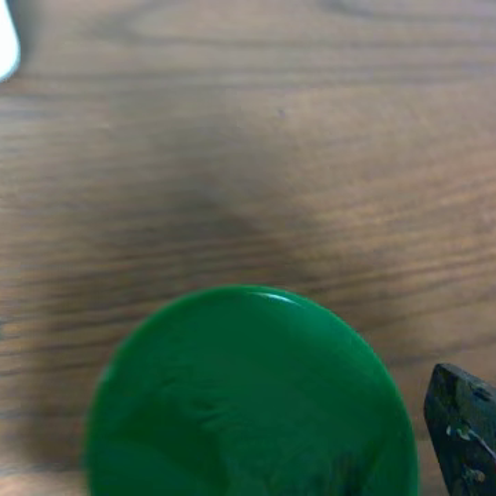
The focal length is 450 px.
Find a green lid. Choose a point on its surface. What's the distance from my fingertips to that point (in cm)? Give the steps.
Where the fingertips would meet: at (192, 410), depth ~ 9.5 cm
Green lid: at (247, 405), depth ~ 8.8 cm
Forward = object depth - fingertip depth = 8.8 - 9.5 = -0.7 cm
Right of the fingertips ~ 1.1 cm
Down from the fingertips ~ -0.3 cm
Straight-line distance = sqrt(forward**2 + right**2 + down**2) = sqrt((-0.7)**2 + 1.1**2 + (-0.3)**2) = 1.3 cm
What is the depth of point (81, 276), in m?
0.185
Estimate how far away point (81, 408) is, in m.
0.164
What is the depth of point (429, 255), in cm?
20.2
